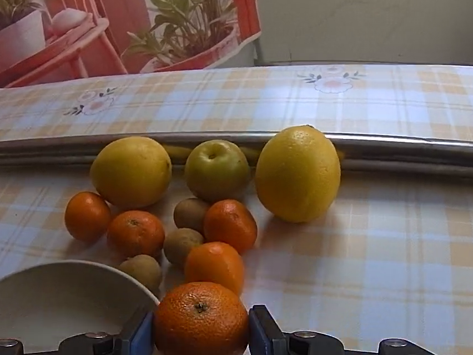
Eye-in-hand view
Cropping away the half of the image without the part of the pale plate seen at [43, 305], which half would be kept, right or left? left
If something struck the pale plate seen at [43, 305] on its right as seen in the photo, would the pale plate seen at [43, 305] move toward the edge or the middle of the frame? the edge
